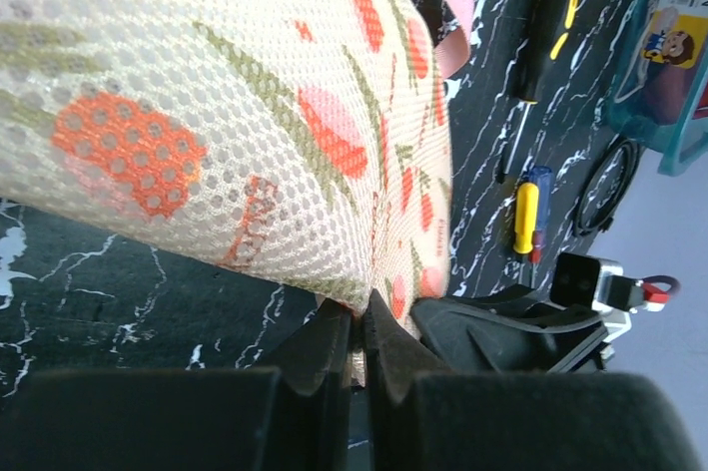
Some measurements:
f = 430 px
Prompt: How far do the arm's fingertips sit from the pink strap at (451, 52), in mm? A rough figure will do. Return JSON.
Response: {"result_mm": 182}

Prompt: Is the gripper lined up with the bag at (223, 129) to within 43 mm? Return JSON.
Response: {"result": false}

